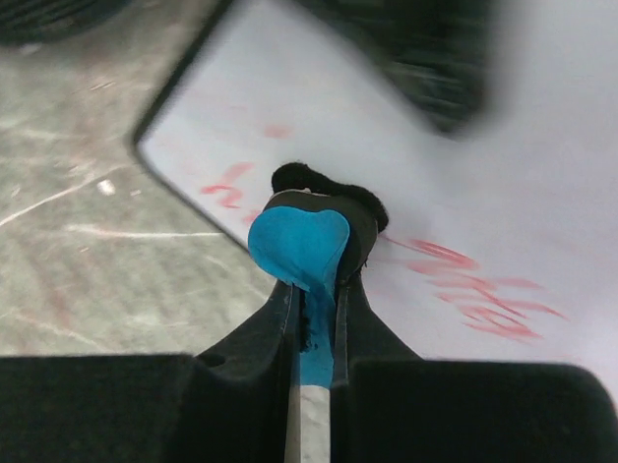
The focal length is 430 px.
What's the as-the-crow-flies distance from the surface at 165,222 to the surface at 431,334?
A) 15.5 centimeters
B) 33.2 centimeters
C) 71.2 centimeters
A
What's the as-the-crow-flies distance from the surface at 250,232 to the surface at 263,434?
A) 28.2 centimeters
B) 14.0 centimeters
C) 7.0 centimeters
C
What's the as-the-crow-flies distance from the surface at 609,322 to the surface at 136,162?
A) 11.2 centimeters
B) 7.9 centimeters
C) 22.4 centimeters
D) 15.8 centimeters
C
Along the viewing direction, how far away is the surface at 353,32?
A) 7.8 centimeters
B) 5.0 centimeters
A
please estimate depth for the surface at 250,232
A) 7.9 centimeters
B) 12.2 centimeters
B
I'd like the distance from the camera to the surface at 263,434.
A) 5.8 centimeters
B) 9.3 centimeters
A
